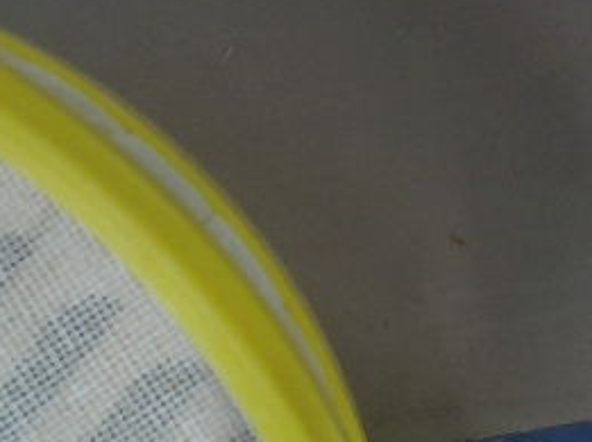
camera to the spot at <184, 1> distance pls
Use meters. 0.260 m
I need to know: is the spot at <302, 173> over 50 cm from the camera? No
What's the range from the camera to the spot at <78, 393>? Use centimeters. 17.0 cm
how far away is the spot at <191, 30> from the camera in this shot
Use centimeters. 26.0 cm
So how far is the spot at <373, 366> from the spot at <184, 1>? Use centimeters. 10.0 cm
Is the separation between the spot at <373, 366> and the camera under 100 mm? No
